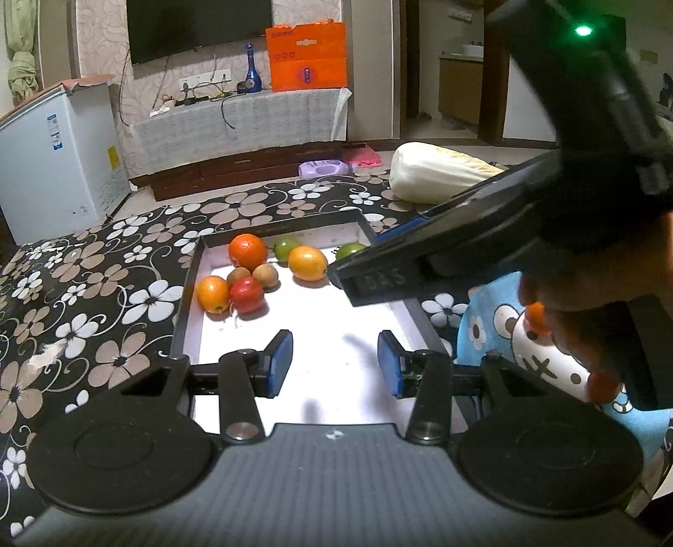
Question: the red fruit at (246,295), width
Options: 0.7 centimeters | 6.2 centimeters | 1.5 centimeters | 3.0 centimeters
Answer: 3.0 centimeters

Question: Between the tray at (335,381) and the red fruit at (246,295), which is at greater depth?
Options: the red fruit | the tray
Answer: the red fruit

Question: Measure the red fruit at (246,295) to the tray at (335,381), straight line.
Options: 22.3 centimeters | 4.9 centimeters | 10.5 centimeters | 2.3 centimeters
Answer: 10.5 centimeters

